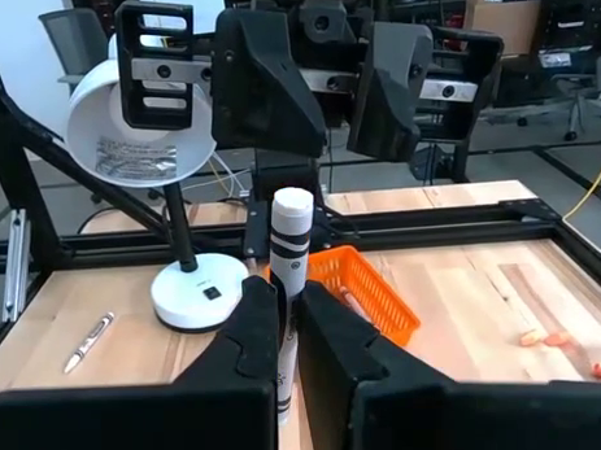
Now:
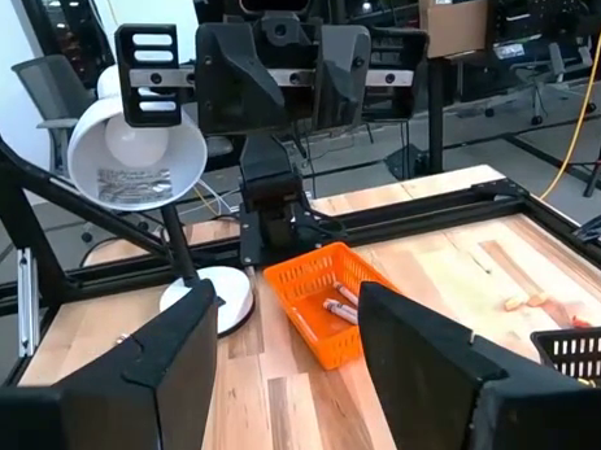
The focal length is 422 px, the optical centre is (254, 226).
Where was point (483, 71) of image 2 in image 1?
[523, 78]
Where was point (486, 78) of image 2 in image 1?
[524, 85]
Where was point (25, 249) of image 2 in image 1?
[20, 210]
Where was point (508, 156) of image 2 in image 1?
[535, 169]
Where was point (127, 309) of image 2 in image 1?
[118, 286]
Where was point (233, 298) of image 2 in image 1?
[228, 291]
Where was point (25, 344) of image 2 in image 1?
[9, 308]
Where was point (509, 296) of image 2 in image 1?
[525, 330]
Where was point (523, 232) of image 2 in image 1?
[550, 260]
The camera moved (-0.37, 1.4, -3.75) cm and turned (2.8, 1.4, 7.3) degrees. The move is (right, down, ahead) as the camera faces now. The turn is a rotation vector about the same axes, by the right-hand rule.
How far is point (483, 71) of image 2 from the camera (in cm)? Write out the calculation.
Same point in image 1: (523, 78)
Lens distortion: small
Without the rotation = (523, 78) rotated by (-2.8, -1.4, -7.3) degrees = (485, 72)
Parallax in x = 485 − 483 = 2 px, too small to triangulate
Estimated depth ≈ 340.9 cm
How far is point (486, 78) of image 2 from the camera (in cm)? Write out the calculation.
Same point in image 1: (524, 85)
Lens distortion: small
Without the rotation = (524, 85) rotated by (-2.8, -1.4, -7.3) degrees = (487, 78)
Parallax in x = 487 − 486 = 1 px, too small to triangulate
Estimated depth ≈ 342.8 cm
